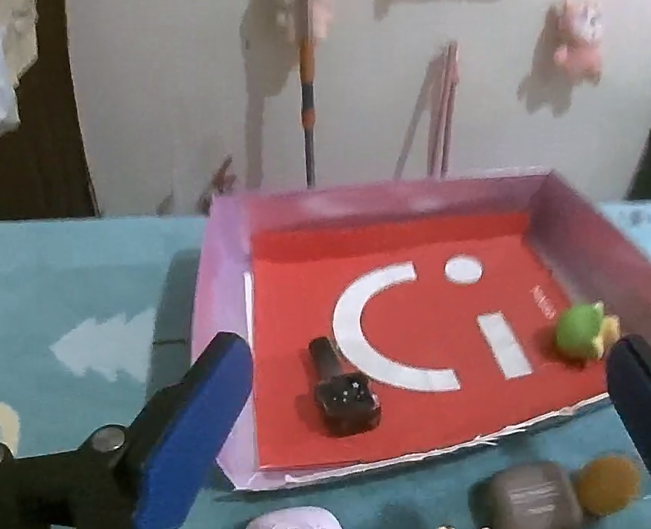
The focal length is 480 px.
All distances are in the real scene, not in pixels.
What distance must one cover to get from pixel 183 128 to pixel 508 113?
3.064 feet

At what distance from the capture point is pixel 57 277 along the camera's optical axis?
1.323ft

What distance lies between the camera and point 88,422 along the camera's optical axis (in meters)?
0.286

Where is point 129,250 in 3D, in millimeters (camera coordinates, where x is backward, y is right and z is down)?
(-439, -193, -9)

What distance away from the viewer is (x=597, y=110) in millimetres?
1237

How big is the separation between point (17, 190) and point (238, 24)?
2.245 feet

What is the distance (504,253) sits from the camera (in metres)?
0.412

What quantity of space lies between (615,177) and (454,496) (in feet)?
5.014

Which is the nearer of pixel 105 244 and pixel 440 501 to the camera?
pixel 440 501

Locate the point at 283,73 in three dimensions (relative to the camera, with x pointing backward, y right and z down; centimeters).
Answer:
(-117.6, -12.3, -49.0)

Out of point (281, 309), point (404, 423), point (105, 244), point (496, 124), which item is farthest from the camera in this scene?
point (496, 124)

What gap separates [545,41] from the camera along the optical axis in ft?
3.639

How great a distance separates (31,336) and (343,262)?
0.932 ft

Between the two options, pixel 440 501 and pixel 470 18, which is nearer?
pixel 440 501

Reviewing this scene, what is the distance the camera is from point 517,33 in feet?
3.613

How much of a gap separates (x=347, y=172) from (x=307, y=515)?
1203mm

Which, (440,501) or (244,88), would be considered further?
(244,88)

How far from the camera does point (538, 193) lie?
419 millimetres

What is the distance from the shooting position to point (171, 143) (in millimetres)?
1286

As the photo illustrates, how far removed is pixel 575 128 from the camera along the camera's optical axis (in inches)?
50.24

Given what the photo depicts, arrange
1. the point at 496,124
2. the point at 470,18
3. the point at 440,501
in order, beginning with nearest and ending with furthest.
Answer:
the point at 440,501 → the point at 470,18 → the point at 496,124

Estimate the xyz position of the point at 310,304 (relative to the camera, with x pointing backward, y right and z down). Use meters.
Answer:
(-0.377, -0.012, 0.031)

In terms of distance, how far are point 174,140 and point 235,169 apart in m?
0.198
